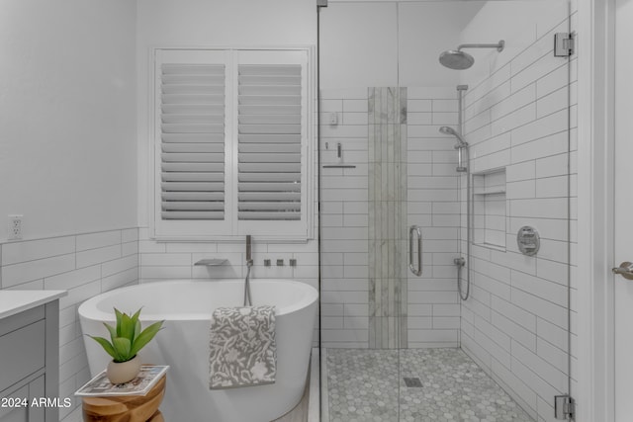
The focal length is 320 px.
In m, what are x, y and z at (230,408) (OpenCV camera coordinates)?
(-0.47, 1.09, 1.78)

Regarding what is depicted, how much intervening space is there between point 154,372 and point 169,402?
31 centimetres

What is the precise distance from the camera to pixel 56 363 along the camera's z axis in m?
1.01

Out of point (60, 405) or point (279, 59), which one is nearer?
point (60, 405)

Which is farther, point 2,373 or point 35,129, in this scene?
point 35,129

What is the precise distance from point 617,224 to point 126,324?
238 centimetres

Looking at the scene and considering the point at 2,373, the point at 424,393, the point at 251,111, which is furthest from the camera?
the point at 251,111

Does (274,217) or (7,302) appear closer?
(7,302)

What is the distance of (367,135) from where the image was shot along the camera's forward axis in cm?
176

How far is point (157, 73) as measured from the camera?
2.63 metres

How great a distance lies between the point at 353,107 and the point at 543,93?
0.97 metres

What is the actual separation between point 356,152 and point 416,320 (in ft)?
3.11

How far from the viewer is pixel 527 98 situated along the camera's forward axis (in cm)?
167

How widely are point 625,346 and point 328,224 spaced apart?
4.92 ft

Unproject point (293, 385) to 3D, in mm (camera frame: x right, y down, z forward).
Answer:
(-135, 1019, 1877)

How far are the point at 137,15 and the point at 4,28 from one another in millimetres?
1297

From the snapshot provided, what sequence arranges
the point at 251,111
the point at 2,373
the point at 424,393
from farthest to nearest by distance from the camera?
the point at 251,111
the point at 424,393
the point at 2,373

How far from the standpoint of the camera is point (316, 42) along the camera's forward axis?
2637 mm

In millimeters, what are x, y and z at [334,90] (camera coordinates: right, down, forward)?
(107, -705, 1883)

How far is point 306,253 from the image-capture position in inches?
105

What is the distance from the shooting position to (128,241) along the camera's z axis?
8.32ft

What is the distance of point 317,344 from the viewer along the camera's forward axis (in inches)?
95.5

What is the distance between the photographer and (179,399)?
5.77ft
